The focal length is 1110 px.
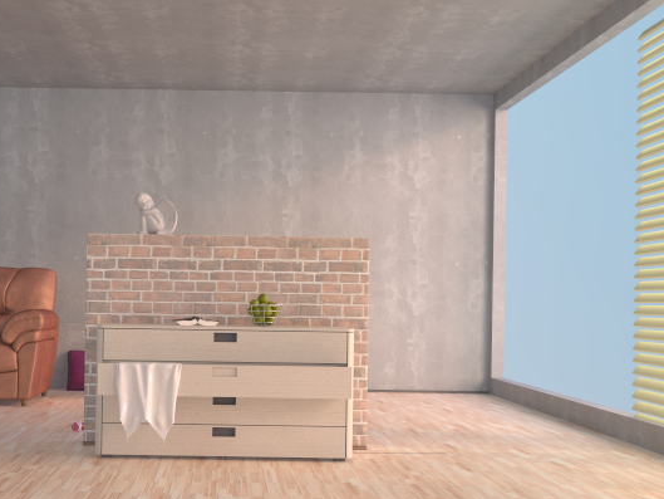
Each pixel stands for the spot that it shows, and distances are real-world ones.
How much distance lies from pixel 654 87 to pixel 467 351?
3.72 m

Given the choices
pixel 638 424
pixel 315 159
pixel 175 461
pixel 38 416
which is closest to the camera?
pixel 175 461

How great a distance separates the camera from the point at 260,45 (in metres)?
7.64

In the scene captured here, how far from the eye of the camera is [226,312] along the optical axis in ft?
18.1

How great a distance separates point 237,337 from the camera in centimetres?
507

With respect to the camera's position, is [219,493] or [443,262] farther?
[443,262]

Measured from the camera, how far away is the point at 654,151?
19.7 feet

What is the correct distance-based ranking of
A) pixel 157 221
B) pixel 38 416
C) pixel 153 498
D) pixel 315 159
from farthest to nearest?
pixel 315 159
pixel 38 416
pixel 157 221
pixel 153 498

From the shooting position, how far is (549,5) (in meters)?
6.68

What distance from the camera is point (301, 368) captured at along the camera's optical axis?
488cm

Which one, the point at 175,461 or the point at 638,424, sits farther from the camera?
the point at 638,424

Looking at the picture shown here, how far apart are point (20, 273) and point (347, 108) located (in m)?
3.03

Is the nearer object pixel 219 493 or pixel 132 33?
pixel 219 493

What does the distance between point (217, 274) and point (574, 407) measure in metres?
2.74

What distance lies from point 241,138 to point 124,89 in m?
1.05

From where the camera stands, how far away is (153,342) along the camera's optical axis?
503 centimetres

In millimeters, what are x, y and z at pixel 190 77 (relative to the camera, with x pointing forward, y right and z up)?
(8687, -1109, 1341)

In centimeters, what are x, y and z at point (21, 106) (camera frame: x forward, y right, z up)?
(907, -256, 119)

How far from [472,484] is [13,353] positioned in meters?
3.82

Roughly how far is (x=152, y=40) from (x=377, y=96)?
2.45m

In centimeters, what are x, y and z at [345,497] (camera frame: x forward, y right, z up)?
(417, 5, -93)

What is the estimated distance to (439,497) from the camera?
424 cm

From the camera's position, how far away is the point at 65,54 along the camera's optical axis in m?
7.87
